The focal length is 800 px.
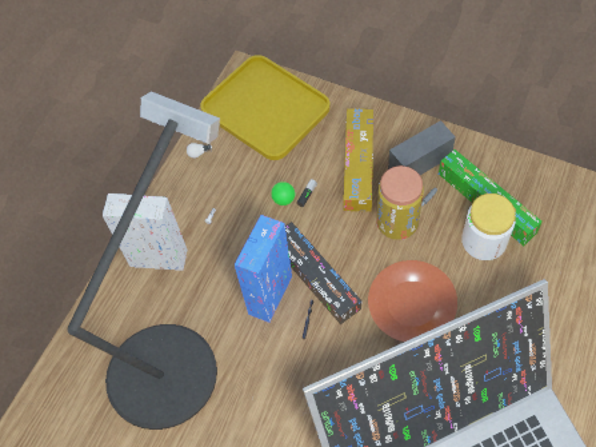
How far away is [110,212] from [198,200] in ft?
0.726

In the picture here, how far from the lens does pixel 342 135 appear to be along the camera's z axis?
1.420 metres

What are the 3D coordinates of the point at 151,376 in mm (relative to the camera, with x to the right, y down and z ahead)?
(-212, 225, 1205)

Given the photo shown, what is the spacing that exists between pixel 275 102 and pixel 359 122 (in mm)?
170

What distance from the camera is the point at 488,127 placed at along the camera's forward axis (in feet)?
7.703

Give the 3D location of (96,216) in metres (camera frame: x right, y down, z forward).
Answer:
(-0.543, -0.018, 2.267)

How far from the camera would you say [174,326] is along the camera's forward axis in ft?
4.075

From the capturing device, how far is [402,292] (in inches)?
49.63

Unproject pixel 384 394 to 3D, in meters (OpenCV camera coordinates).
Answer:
(0.113, 0.223, 1.036)

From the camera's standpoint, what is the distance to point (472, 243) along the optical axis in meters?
1.252

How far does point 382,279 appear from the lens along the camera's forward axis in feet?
4.146

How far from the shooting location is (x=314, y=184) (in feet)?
4.456

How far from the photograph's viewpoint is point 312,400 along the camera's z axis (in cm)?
99.7

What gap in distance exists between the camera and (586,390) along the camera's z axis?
45.96 inches
